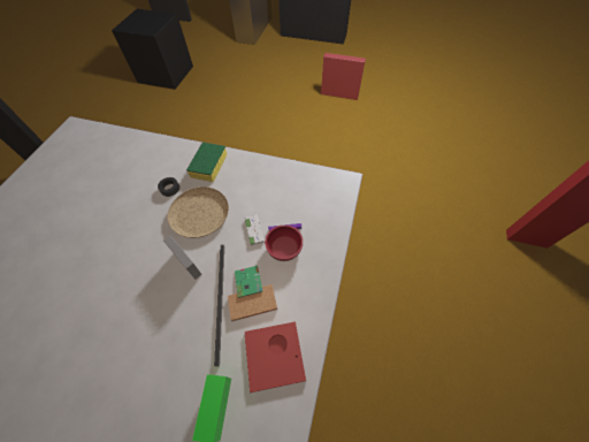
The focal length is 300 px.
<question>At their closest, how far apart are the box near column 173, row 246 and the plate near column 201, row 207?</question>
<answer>2.6 cm</answer>
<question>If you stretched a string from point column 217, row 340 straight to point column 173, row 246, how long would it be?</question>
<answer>22.0 cm</answer>
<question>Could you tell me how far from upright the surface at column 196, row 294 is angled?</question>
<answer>90 degrees</answer>
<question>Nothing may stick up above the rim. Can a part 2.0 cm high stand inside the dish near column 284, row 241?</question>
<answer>yes</answer>
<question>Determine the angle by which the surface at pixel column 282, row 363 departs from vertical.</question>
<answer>90 degrees</answer>
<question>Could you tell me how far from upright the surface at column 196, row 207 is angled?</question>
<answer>90 degrees</answer>
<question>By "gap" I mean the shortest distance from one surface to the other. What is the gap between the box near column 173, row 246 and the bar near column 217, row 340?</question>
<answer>4.0 cm</answer>
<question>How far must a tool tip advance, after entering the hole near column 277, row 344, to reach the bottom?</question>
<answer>1.0 cm</answer>
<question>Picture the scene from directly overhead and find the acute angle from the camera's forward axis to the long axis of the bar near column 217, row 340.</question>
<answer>4 degrees</answer>
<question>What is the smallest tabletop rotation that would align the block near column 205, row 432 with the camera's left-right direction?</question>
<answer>85 degrees</answer>
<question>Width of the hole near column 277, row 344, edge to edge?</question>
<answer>3.8 cm</answer>
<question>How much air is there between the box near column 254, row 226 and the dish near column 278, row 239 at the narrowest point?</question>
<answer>1.3 cm</answer>
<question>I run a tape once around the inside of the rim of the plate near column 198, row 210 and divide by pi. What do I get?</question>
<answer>15.2 cm</answer>
